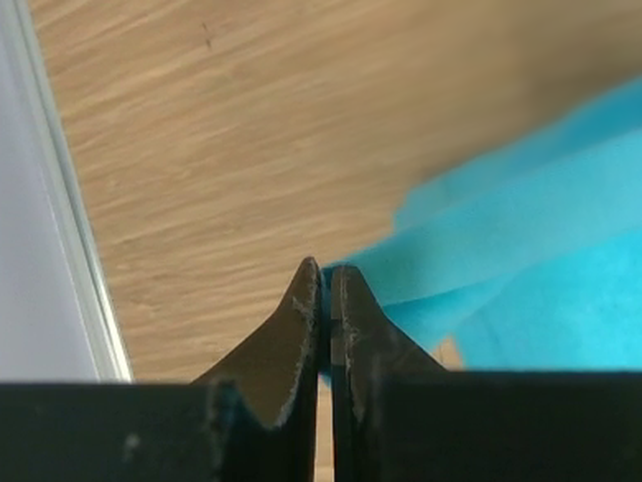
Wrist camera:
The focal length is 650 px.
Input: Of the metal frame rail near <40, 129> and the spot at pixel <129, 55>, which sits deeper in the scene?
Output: the metal frame rail near <40, 129>
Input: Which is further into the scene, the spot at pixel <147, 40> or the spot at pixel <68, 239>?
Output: the spot at pixel <68, 239>
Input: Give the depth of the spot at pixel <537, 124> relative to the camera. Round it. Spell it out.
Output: twenty-five centimetres
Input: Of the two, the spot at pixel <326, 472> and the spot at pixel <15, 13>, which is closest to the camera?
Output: the spot at pixel <326, 472>
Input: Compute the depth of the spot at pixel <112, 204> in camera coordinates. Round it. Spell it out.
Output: thirty-five centimetres
